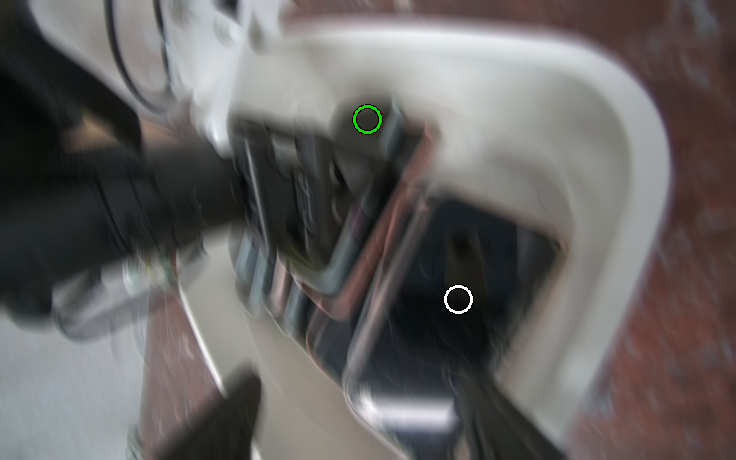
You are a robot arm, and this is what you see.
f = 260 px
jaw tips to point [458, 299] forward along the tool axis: 2.3 inches
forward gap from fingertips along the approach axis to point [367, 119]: 6.7 inches
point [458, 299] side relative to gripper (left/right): right
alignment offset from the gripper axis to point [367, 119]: right: 0.2 inches, up: 2.7 inches
